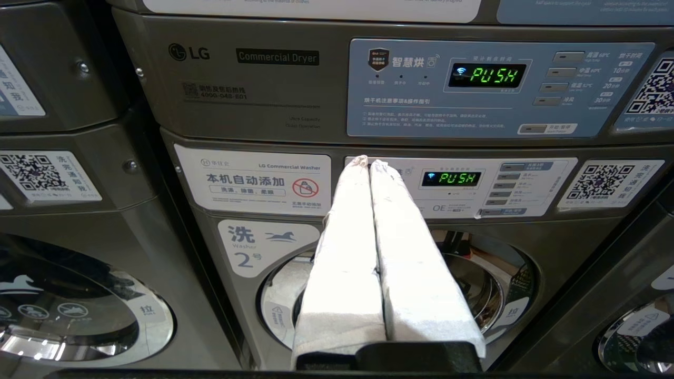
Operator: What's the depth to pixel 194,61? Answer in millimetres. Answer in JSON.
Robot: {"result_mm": 322}
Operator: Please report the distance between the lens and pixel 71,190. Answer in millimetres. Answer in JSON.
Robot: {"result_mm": 454}
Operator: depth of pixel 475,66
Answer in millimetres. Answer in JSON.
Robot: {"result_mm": 322}
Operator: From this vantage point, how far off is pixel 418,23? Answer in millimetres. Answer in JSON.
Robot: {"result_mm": 293}
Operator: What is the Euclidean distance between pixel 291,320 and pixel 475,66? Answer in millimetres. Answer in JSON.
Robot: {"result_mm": 562}
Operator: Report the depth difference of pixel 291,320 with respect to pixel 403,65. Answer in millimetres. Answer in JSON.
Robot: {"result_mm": 364}
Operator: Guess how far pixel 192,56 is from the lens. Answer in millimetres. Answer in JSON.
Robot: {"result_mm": 318}
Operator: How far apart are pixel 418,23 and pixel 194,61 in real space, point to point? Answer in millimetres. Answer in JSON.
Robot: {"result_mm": 206}
